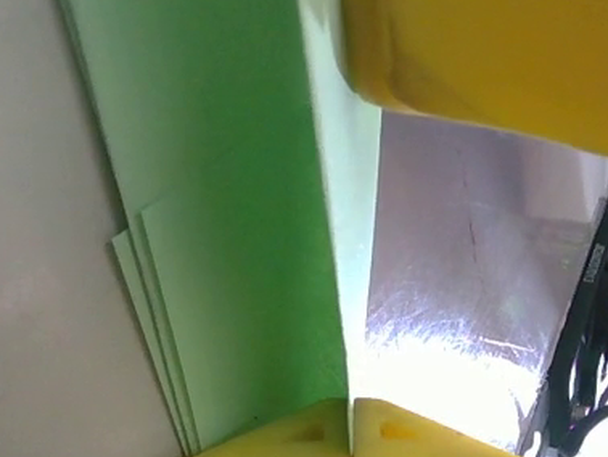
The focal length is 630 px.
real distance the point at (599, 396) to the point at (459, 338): 23.6 cm
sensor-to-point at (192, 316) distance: 7.6 cm
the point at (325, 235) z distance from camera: 8.5 cm
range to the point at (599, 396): 36.1 cm
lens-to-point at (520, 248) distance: 22.4 cm
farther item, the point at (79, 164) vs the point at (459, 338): the point at (459, 338)
